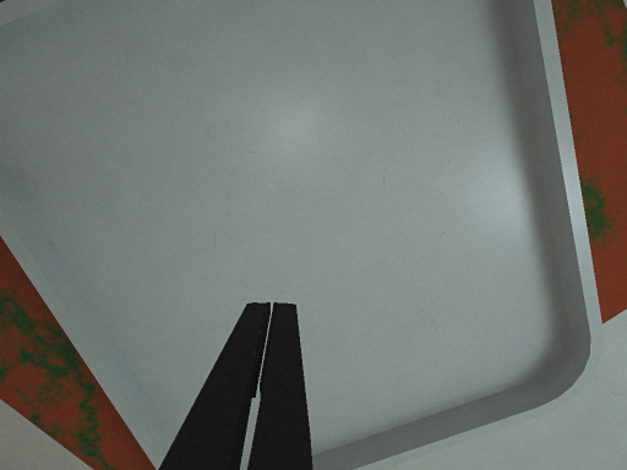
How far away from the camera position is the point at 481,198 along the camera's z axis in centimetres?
22.9

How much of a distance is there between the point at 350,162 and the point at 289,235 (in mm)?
52

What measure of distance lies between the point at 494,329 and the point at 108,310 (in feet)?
0.762

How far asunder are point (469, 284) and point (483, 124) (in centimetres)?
9.3

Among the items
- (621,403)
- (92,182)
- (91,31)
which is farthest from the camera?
(621,403)

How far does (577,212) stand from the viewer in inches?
8.37

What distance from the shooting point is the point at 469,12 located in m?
0.199

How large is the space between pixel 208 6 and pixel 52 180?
0.118 meters

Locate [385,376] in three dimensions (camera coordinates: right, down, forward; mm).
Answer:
(46, 90, 262)

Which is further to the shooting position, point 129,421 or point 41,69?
point 129,421

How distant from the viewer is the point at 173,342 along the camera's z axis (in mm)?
246

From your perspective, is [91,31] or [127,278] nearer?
[91,31]

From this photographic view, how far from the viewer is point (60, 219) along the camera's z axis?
8.61 inches

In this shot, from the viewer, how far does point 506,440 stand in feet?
0.950

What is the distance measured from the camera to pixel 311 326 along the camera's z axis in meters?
0.248

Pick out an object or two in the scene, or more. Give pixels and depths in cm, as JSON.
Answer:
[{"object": "tray", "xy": [305, 202], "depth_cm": 22.4}]

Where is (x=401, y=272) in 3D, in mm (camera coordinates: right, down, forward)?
(51, 22, 240)

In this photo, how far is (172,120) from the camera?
0.206m
